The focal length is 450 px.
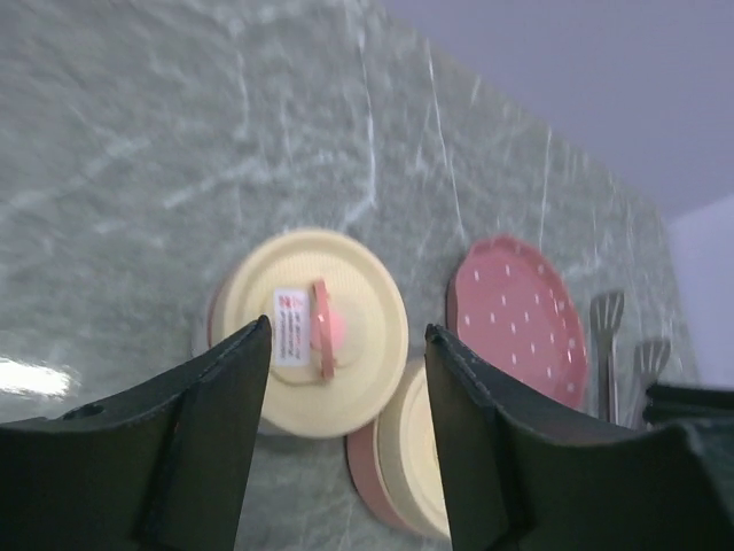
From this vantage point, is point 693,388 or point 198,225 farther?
point 693,388

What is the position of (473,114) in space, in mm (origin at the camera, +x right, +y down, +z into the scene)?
(132, -201, 547)

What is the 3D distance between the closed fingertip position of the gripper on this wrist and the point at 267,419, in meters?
0.10

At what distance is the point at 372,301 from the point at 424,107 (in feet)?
0.98

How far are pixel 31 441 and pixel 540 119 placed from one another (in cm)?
71.4

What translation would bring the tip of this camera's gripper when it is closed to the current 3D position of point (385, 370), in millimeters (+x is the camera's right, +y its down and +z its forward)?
(18, 37, 120)

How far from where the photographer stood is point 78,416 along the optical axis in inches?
2.89

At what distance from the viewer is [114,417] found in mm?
71

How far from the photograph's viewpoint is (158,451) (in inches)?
2.82

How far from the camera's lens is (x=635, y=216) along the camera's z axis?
2.456 ft

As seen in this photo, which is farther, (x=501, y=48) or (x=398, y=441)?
(x=501, y=48)

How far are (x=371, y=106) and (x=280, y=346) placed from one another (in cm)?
29.6

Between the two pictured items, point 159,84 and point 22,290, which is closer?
point 22,290

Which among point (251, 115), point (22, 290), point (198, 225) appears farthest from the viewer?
point (251, 115)

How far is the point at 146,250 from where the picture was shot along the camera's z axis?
0.28 metres

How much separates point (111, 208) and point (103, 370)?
98 millimetres

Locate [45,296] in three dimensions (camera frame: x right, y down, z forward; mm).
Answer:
(-171, 10, 238)

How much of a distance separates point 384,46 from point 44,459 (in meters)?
0.52

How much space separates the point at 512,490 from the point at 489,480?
11 mm

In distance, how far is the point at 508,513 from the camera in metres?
0.06

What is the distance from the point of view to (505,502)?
0.207 feet

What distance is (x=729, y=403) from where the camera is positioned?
341 mm

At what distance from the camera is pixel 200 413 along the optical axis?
3.48 inches

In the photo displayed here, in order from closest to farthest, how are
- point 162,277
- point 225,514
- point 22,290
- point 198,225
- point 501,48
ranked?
point 225,514
point 22,290
point 162,277
point 198,225
point 501,48

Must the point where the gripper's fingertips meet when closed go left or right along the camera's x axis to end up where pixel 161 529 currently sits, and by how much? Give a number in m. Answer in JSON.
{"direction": "left", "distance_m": 0.028}

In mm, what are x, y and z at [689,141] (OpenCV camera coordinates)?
(489, -206, 669)

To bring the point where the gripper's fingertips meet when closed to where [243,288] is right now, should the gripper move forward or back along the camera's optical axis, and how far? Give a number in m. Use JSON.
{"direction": "forward", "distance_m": 0.080}
